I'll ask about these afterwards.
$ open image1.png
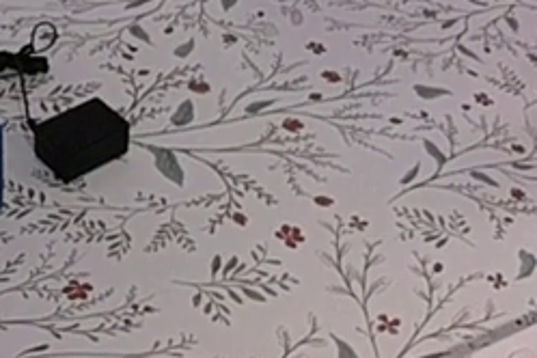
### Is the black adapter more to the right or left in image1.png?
left

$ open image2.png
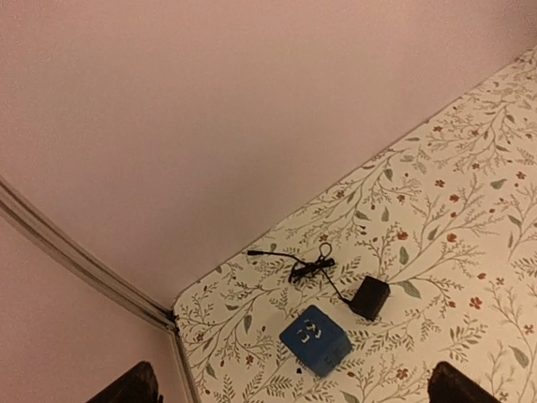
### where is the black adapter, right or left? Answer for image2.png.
right

